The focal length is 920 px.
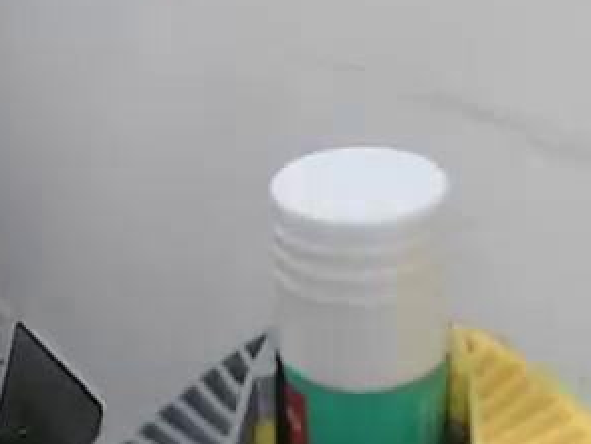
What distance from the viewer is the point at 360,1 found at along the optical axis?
2.554 feet

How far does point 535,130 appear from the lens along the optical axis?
26.76 inches

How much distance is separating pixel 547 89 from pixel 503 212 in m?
0.105

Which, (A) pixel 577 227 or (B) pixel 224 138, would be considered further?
(B) pixel 224 138

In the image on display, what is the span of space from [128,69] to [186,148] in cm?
12.1

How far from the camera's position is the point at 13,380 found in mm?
1218

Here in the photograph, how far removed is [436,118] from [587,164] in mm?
139

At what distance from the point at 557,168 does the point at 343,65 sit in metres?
0.225

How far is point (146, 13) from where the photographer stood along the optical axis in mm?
974

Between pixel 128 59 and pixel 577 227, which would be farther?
pixel 128 59

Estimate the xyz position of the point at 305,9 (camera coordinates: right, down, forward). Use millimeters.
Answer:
(8, -194, 825)

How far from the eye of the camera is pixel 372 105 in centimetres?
78.9

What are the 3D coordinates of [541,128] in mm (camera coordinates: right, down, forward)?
(185, -70, 676)

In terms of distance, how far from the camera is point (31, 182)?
1165 millimetres

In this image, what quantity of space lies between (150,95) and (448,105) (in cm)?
38.2

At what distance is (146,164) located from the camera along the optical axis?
1.012 meters

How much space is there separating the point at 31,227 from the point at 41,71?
0.645ft

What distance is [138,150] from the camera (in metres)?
1.017

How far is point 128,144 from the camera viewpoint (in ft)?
3.368

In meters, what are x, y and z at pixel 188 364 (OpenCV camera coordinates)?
(-0.110, 0.147, 0.998)
